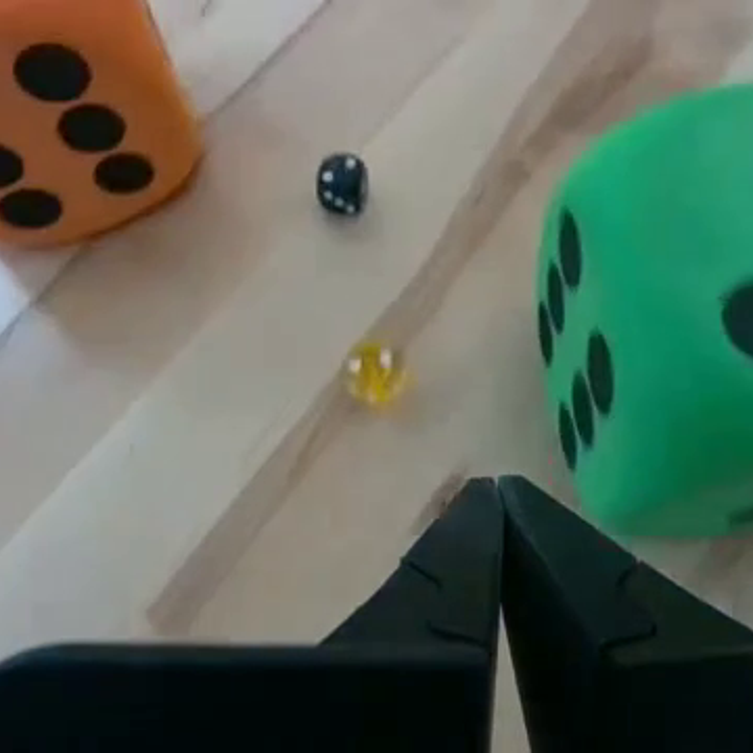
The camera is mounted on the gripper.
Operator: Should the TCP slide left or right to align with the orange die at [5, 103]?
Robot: Left
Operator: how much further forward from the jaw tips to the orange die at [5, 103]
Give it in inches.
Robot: Roughly 3 inches
